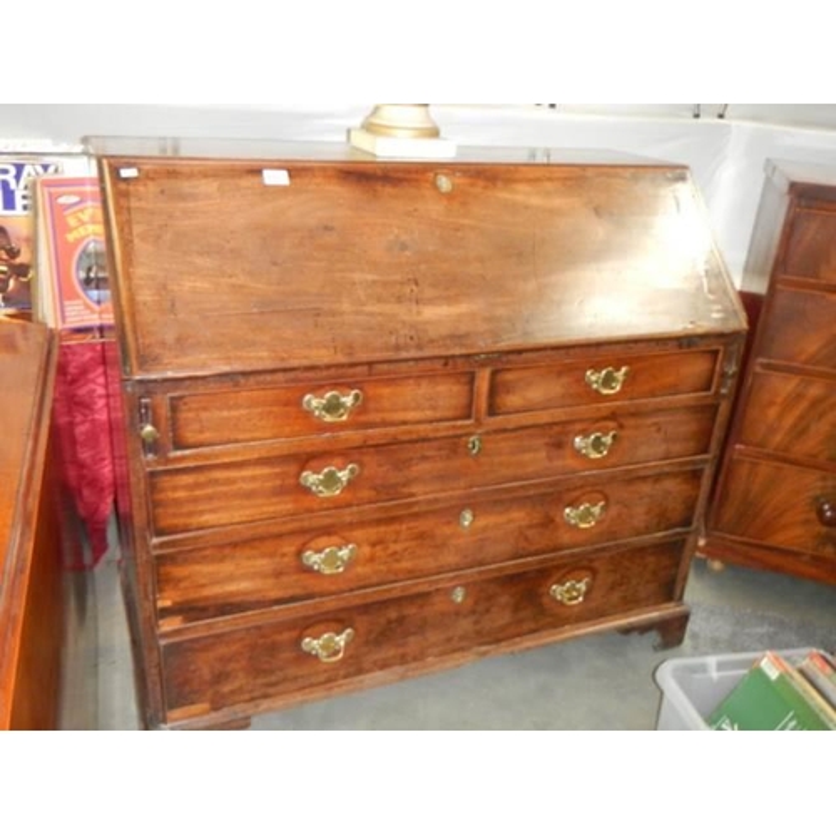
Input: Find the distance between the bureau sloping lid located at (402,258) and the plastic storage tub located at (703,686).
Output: About 95.8 cm.
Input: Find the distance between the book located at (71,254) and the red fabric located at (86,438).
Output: About 38.3 cm.
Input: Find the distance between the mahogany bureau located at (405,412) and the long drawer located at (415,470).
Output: About 12.0 cm.
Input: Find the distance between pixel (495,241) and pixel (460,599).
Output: About 67.2 cm.
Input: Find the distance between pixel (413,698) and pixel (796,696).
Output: About 74.9 cm.
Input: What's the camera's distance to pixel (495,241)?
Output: I'd say 211.7 cm.
